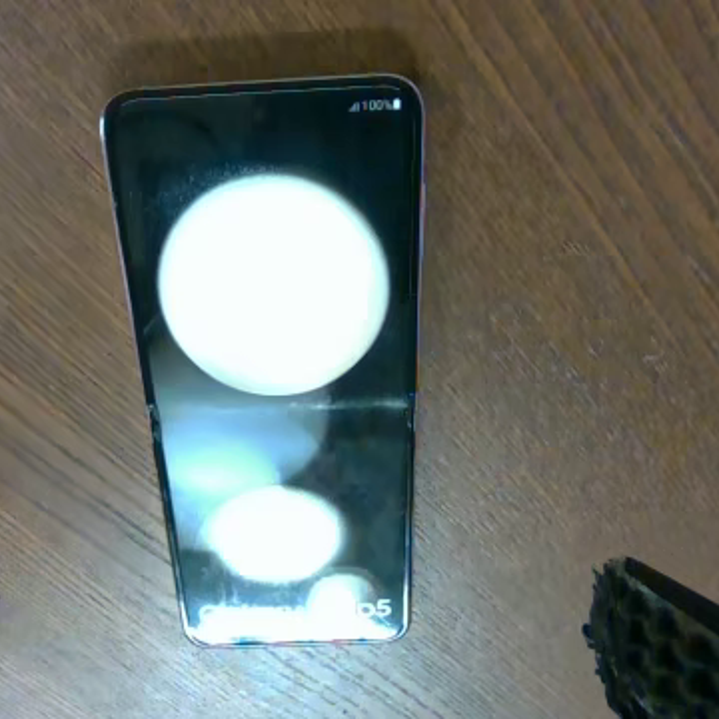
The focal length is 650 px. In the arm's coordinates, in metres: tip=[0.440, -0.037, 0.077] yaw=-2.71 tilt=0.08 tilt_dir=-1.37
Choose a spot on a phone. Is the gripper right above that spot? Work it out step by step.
Phone: at (266, 170)
Where the gripper would land: (296, 380)
Offset right in the image ≈ -0.007 m
Offset up in the image ≈ 0.053 m
Image right, in the arm's axes = (cos(yaw), sin(yaw)) = (cos(-2.71), sin(-2.71)) = (-0.908, -0.418)
Image up, in the arm's axes = (-sin(yaw), cos(yaw)) = (0.418, -0.908)
Move = offset right · image right + offset up · image up = -0.007 · (-0.908, -0.418) + 0.053 · (0.418, -0.908) = (0.029, -0.045) m
Goal = tip + move = (0.440, -0.037) + (0.029, -0.045) = (0.469, -0.082) m
Length of the move = √(0.029² + (-0.045)²) = 0.054 m
Lined up (within 0.02 m)? 0.054 ≥ 0.02, so no
